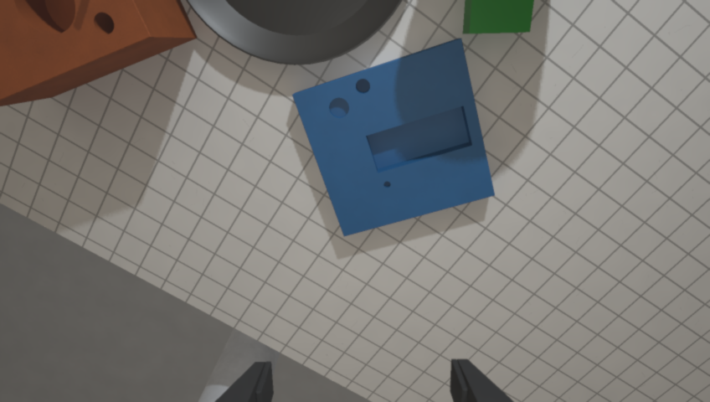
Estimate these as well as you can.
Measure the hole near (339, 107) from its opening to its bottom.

0.5 cm

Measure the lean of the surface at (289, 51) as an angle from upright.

58°

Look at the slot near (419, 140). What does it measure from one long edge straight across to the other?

3.5 cm

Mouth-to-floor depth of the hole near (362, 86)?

1.4 cm

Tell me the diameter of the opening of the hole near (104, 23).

1.3 cm

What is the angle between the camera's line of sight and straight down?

22°

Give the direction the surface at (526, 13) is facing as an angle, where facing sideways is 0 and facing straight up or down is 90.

90°

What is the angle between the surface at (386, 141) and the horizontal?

0°

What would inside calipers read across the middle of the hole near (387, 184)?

0.6 cm

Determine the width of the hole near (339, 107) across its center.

1.7 cm

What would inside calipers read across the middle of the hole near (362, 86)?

1.2 cm

